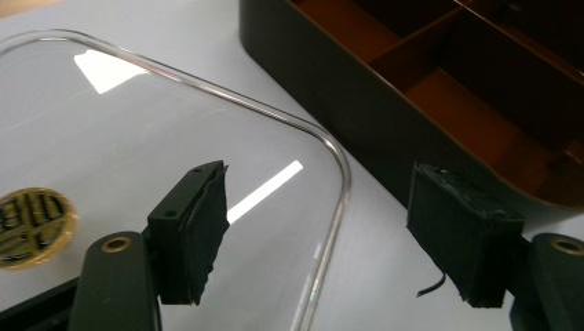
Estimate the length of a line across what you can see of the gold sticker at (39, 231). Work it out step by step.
Actual span: about 3.1 cm
Edge pixels: (39, 188), (39, 264)
Apparent span = 264 - 188 = 76 px
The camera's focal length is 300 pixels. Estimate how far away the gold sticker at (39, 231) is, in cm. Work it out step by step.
Depth = focal length * actual span / apparent span = 300 * 3.1 / 76 = 12.2 cm
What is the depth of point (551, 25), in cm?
27.6
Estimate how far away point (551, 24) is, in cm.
27.6
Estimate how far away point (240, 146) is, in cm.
19.0
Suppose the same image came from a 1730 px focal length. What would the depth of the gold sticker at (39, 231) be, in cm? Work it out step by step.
Depth = focal length * actual span / apparent span = 1730 * 3.1 / 76 = 70.6 cm
